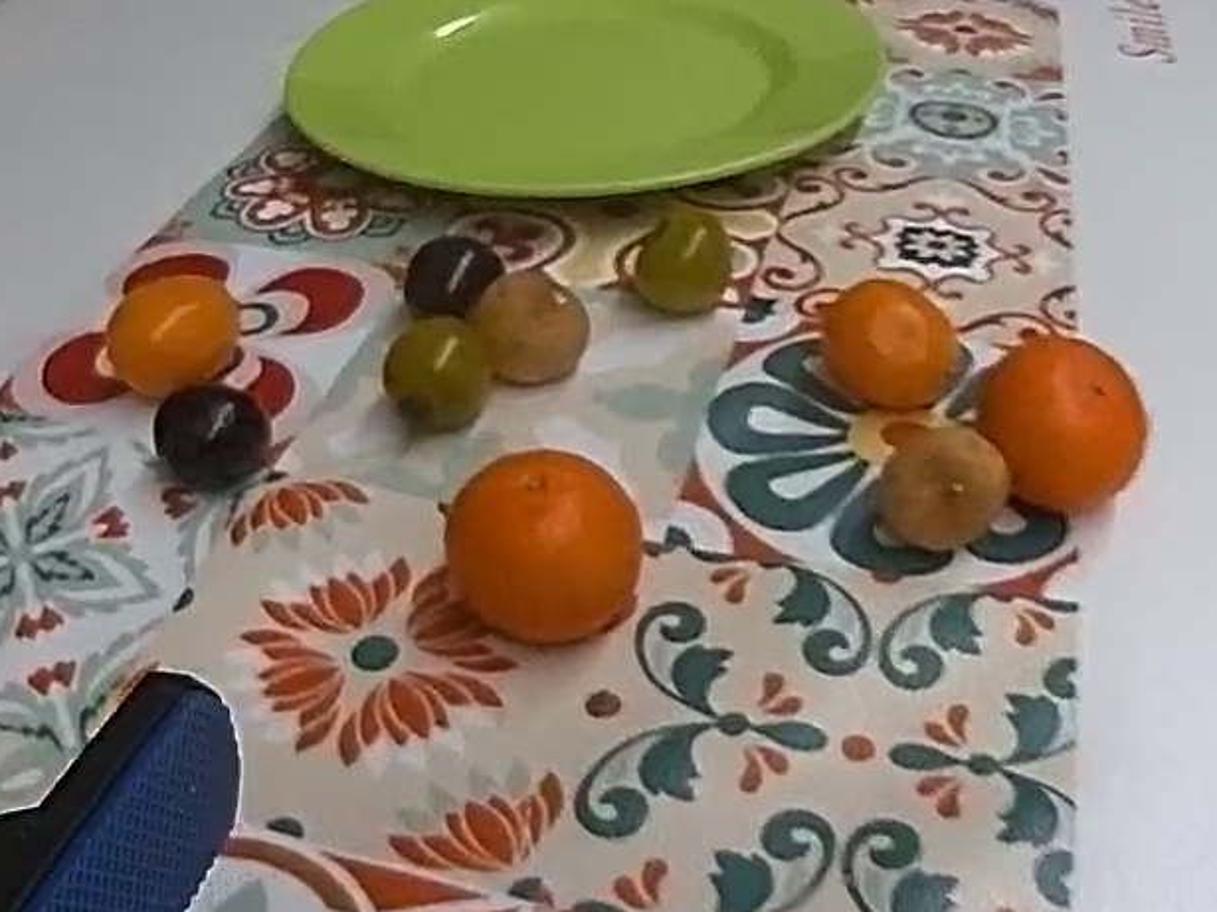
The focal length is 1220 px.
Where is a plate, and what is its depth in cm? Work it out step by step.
Location: (582, 72)
Edge pixels: (281, 86), (886, 61)
Apparent size = √((886 − 281)² + (86 − 61)²) = 606 px
Actual size ≈ 21.9 cm
Depth = focal length × actual size ÷ apparent size = 1220 × 21.9 ÷ 606 = 44.1 cm
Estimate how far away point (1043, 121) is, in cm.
44.4
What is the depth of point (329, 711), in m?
0.23
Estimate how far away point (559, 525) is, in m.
0.23
